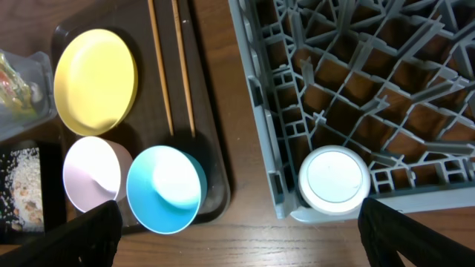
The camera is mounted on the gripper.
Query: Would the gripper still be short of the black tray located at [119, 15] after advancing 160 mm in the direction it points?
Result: Yep.
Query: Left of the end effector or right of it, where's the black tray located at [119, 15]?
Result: Pretty sure it's left.
